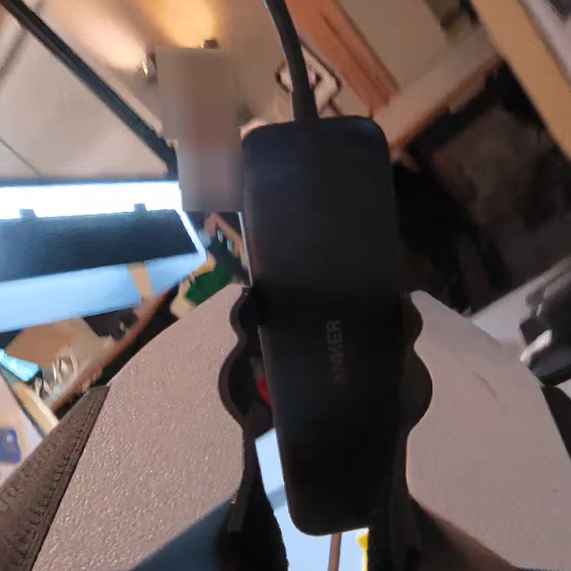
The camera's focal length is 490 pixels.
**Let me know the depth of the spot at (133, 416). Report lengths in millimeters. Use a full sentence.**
The depth of the spot at (133, 416) is 87 mm.

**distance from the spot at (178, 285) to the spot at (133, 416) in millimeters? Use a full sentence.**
Going straight from the spot at (178, 285) to the spot at (133, 416) covers 2498 mm.

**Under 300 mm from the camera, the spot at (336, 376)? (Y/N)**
Y.

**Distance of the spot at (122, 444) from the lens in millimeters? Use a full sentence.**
The spot at (122, 444) appears at a camera distance of 81 mm.

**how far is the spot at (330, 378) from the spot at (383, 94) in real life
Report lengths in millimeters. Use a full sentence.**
The straight-line distance between the spot at (383, 94) and the spot at (330, 378) is 2660 mm.

